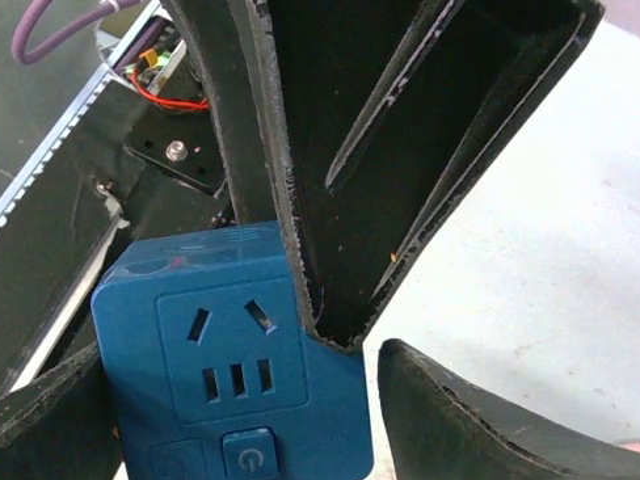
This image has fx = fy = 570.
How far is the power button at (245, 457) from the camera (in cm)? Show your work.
Actual span ≈ 1.1 cm
Edge pixels: (224, 461), (275, 452)
Span in pixels = √((275 - 224)² + (461 - 452)²) = 52 px
Depth = focal length × actual span / span in pixels = 570 × 1.1 / 52 = 12.1 cm
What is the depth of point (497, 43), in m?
0.109
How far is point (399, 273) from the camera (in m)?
0.121
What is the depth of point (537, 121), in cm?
45.6
